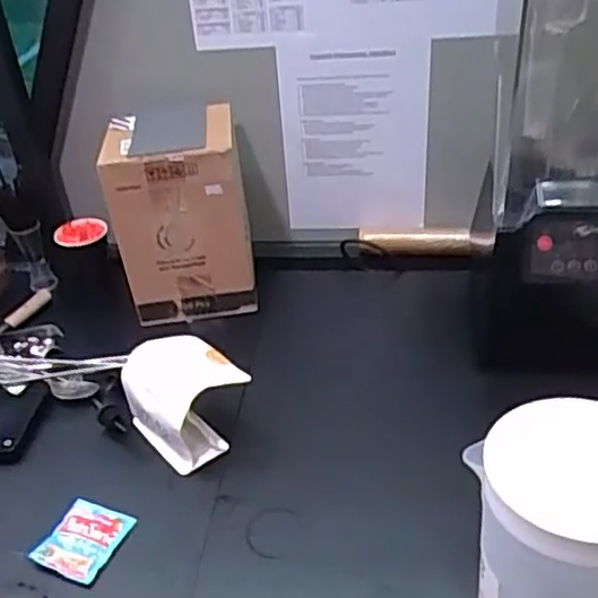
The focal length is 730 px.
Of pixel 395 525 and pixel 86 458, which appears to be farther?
pixel 86 458

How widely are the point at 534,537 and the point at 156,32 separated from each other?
0.878 metres

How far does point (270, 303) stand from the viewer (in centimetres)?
111.2

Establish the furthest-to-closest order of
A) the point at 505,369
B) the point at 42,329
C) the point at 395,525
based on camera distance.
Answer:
1. the point at 42,329
2. the point at 505,369
3. the point at 395,525

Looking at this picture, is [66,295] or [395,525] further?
[66,295]

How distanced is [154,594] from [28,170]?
67.4 centimetres

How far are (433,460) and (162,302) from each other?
1.471 feet

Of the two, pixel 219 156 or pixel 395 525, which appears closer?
pixel 395 525

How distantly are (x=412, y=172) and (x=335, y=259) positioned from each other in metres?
0.179

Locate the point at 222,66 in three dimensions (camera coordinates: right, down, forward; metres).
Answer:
(-0.109, -0.329, 1.066)

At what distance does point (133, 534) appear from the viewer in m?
0.746

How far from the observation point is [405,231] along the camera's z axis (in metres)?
1.149

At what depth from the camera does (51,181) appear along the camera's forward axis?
1179 millimetres

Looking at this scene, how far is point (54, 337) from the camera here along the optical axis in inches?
39.04

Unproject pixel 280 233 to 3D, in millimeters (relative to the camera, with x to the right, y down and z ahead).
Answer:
(-30, -106, 1213)

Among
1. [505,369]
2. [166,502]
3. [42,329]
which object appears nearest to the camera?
[166,502]

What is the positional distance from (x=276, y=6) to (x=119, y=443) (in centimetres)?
60.6

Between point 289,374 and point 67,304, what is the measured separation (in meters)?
0.433

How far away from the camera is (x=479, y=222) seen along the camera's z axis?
1.110 m

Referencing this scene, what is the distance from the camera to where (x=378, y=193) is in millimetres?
1155

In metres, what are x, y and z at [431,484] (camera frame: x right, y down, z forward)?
(0.137, 0.192, 0.750)

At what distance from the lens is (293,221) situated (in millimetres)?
1199

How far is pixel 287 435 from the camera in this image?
845 millimetres
